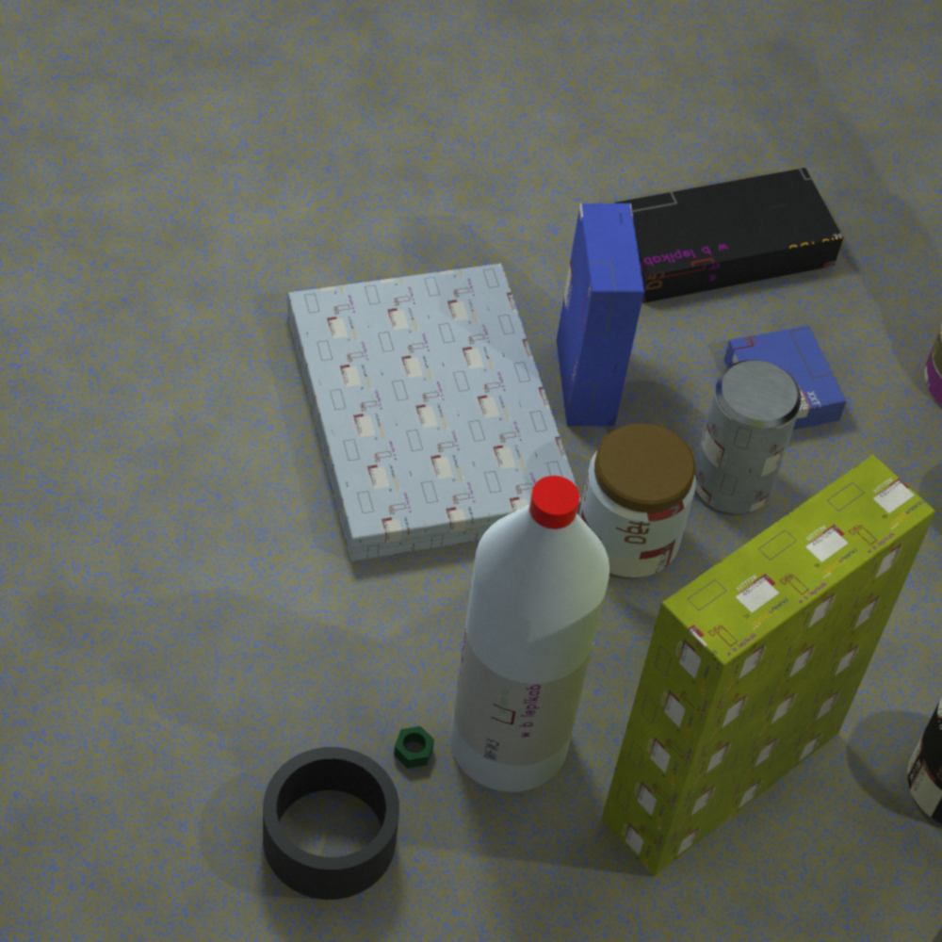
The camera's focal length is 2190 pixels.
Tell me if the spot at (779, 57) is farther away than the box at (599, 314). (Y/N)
Y
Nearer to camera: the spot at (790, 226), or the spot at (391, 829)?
the spot at (391, 829)
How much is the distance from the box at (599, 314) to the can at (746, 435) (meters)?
0.15 m
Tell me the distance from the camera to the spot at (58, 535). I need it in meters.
1.69 m
